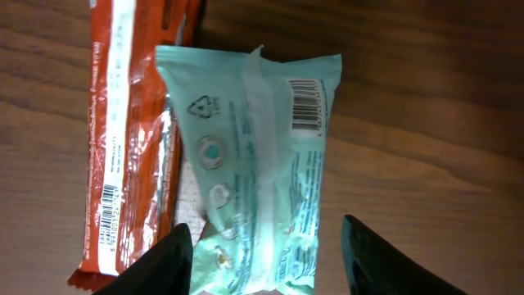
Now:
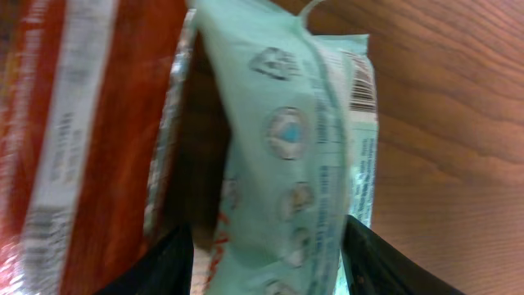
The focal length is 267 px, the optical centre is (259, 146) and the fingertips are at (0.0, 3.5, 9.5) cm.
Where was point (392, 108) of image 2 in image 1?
[383, 117]
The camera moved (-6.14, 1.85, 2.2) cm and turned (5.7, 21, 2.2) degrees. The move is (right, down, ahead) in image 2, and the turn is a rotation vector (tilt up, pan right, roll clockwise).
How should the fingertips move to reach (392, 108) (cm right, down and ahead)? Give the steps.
Match in image 1: (383, 117)
Lens distortion: small
With the camera's turn undone = (383, 117) rotated by (-5.7, -21, -2.2) degrees = (276, 143)
Parallax in x = 276 - 392 = -116 px
Pixels from centre = 276 - 259 = 17 px
Depth = (focal length * move right - pixels from centre * move ahead) / parallax = (267 * (-6.14) - 17 * 2.2) / (-116) = (-1639.38 - 37.4) / (-116) = -1676.78 / (-116) = 14.5 cm
Right of the camera = (x - centre x) * depth / focal length = (392 - 259) * 14.5 / 267 = 7.2 cm
Down from the camera = (y - centre y) * depth / focal length = (108 - 146) * 14.5 / 267 = -2.1 cm
From the fingertips = (right, down, depth) - fingertips = (7.2, -2.1, 14.5) - (0.0, 3.5, 9.5) = (7.2, -5.6, 5.0) cm
Between the fingers? no
